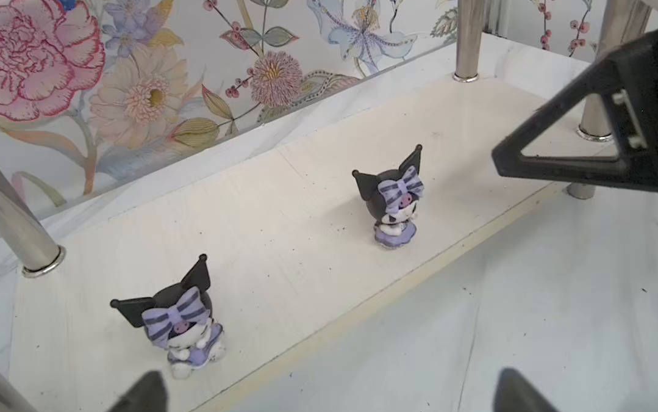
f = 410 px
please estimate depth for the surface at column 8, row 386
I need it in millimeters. approximately 195 mm
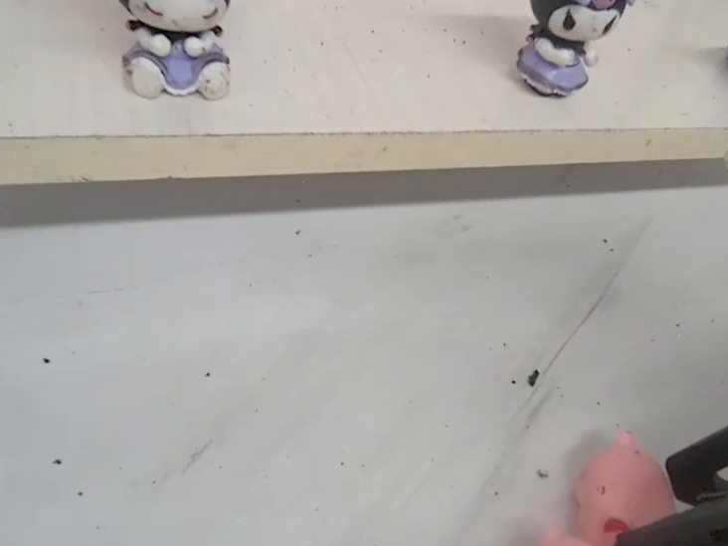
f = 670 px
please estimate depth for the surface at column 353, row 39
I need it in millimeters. approximately 276 mm
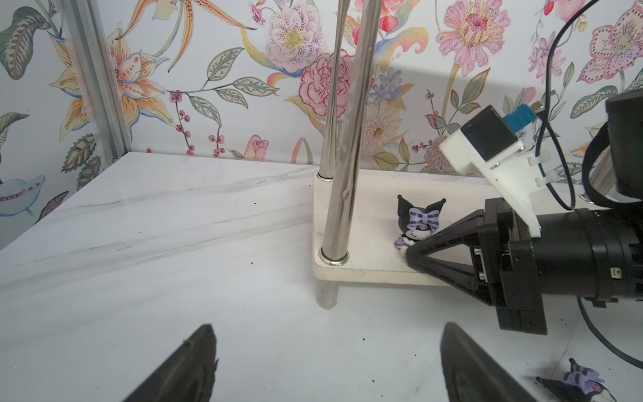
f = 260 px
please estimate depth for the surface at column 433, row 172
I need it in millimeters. approximately 678 mm
